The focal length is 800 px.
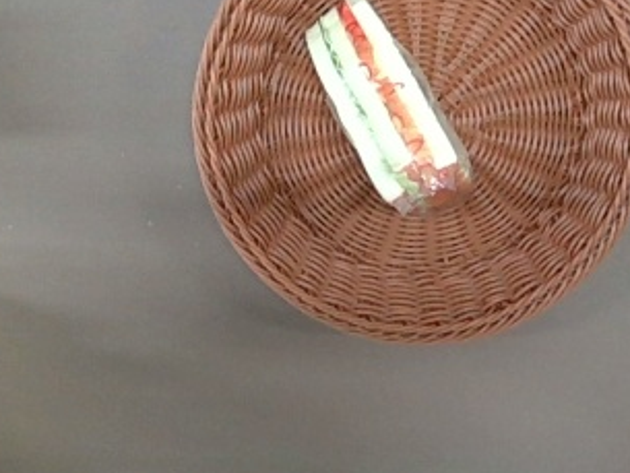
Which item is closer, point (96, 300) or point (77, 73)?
point (77, 73)

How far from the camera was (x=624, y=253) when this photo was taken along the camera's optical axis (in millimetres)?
569

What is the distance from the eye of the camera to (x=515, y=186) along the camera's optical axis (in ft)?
1.80

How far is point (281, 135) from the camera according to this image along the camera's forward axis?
55.8 cm

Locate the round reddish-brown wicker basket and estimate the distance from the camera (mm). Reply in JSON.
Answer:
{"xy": [531, 242], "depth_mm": 550}

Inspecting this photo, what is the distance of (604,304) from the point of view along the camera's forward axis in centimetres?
58.0

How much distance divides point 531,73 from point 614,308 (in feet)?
0.62

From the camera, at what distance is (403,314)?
1.811 ft

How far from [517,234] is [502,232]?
1.0 centimetres

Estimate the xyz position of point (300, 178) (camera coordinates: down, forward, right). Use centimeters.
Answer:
(-4.0, 56.4, -0.9)

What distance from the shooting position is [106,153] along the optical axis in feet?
1.92

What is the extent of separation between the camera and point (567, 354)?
593 mm

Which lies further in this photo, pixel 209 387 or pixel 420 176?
pixel 209 387

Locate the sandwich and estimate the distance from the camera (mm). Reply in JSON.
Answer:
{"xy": [387, 102], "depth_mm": 461}

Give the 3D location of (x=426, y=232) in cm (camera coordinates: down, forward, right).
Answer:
(-0.3, 56.6, 8.0)

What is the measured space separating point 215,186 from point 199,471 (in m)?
0.25

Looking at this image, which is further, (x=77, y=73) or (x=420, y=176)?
(x=77, y=73)

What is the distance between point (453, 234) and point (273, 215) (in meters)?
0.13

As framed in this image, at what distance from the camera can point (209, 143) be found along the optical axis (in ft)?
1.70
